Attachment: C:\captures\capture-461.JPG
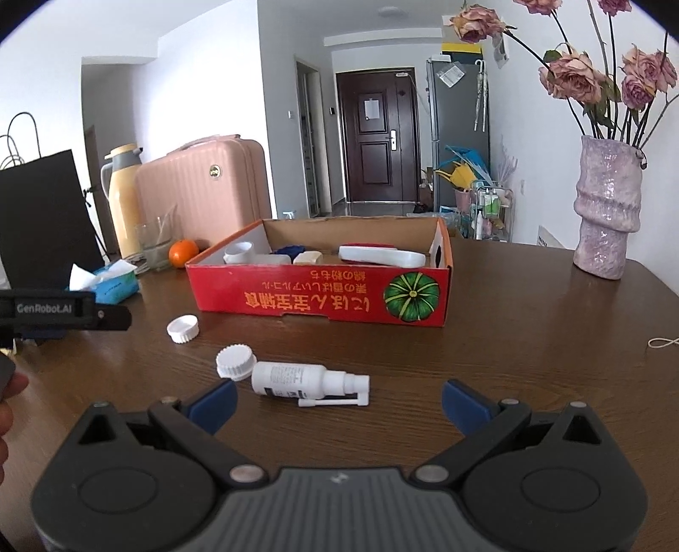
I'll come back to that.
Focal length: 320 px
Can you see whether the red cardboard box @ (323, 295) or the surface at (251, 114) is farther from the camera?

The surface at (251, 114)

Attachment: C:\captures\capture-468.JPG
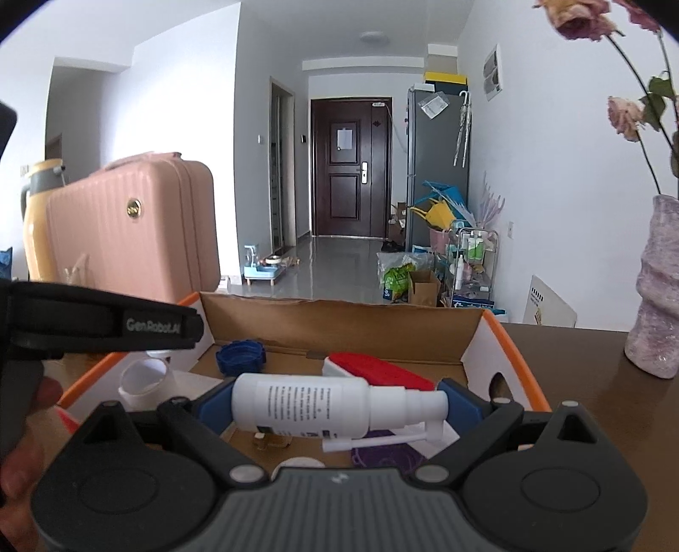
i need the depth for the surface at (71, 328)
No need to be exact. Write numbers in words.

Seven centimetres

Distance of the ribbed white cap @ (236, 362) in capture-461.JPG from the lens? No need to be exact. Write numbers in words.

Twenty-nine centimetres

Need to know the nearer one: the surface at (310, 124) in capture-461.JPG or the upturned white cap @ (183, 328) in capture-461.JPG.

The upturned white cap @ (183, 328) in capture-461.JPG

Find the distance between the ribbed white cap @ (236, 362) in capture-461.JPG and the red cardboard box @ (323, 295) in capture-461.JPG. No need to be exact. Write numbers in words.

Twelve centimetres

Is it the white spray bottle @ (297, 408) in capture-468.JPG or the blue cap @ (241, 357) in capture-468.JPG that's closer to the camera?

The white spray bottle

